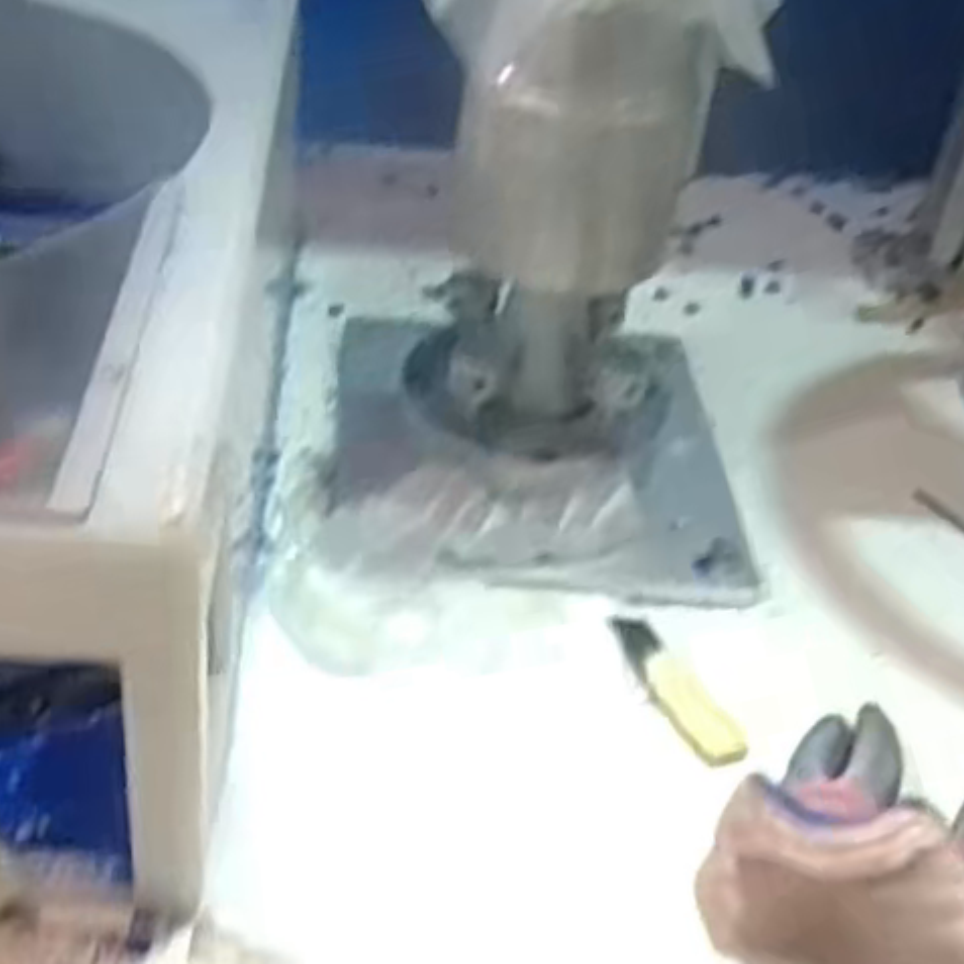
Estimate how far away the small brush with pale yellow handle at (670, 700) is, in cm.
58.6
